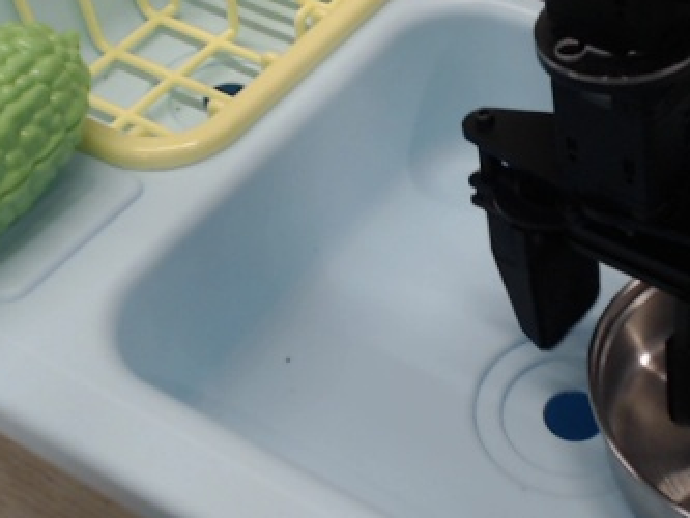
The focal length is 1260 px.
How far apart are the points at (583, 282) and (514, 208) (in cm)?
4.4
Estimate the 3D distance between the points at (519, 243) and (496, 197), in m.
0.013
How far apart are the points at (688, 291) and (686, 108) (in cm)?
4.5
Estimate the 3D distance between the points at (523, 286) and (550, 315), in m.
0.016
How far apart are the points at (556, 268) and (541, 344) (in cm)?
2.5
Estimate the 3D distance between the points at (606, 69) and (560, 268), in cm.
9.2
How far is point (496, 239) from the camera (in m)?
0.337
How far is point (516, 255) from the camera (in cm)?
33.5
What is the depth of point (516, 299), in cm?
34.8
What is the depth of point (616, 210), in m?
0.301
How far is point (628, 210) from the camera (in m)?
0.298
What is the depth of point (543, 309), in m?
0.348
